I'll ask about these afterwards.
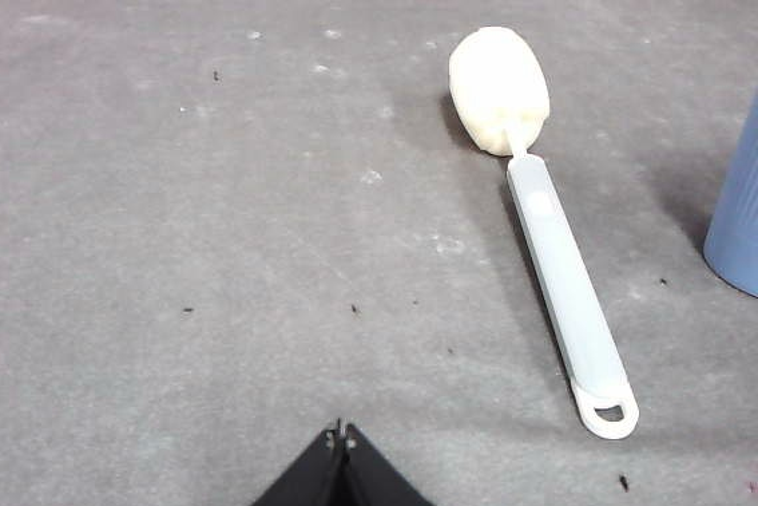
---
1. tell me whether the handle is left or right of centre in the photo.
right
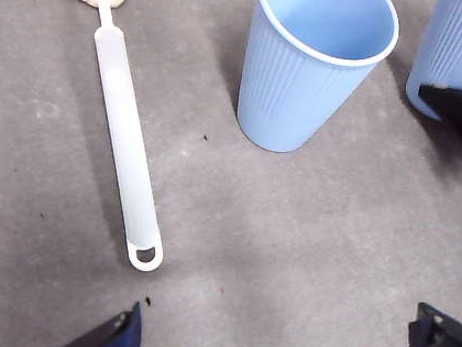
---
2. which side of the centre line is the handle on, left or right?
left
